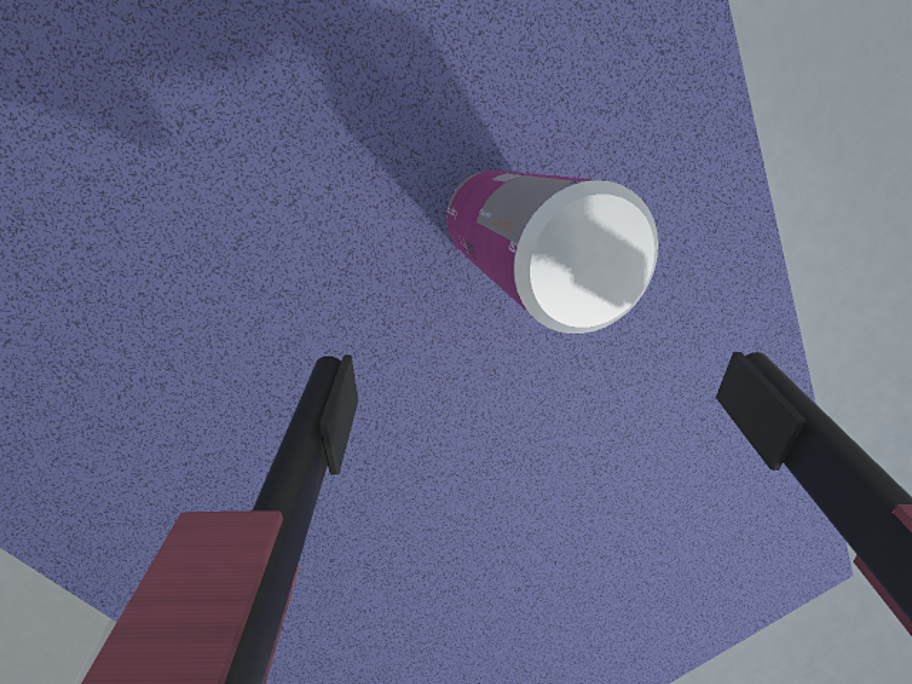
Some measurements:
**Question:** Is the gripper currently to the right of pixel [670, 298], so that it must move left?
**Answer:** No

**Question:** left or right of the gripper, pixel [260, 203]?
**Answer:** Left

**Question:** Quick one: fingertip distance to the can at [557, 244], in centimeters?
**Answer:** Around 4.5cm

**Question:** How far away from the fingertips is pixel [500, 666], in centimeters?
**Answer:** Around 42.7cm

